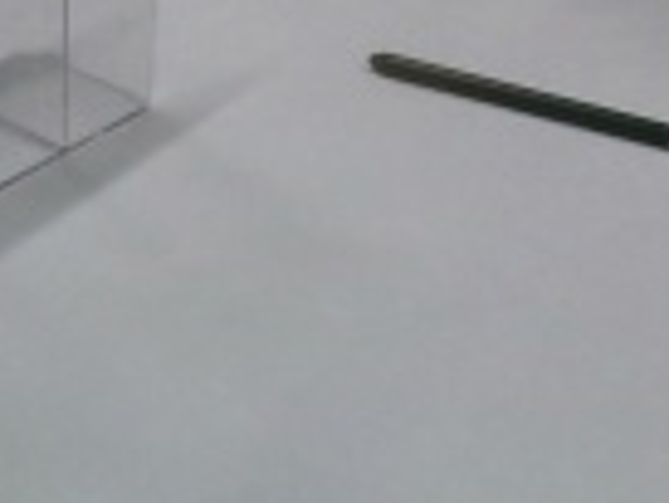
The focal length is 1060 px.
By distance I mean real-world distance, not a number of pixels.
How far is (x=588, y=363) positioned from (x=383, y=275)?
5.3 centimetres

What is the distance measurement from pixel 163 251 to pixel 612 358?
0.365ft

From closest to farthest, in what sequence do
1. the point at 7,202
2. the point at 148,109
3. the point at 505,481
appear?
the point at 505,481 < the point at 7,202 < the point at 148,109

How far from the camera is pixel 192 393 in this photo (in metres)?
0.231

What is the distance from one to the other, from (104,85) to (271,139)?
0.176ft

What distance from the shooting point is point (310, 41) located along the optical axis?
0.384 m

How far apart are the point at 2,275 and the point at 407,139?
138 millimetres

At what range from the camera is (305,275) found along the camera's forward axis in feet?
0.884

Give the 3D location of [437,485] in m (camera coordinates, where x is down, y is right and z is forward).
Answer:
(0.046, 0.019, 0.220)

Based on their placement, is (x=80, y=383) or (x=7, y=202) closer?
(x=80, y=383)

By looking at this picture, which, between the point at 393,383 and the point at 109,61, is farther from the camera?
the point at 109,61

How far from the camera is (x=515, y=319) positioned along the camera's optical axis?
0.875ft

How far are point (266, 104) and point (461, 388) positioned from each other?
133mm

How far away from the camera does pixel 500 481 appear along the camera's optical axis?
0.224 m

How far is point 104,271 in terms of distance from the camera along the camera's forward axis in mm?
260

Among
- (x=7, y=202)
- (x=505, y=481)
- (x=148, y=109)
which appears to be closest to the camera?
(x=505, y=481)

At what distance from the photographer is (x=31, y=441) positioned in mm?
212

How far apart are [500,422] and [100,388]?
0.283 ft

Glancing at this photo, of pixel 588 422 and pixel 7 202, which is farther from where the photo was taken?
pixel 7 202

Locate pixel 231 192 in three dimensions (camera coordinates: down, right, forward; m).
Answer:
(-0.017, -0.029, 0.297)

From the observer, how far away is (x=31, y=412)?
218mm

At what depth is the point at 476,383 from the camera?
24.6 cm

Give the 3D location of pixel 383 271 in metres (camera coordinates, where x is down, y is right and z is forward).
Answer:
(0.004, 0.012, 0.277)
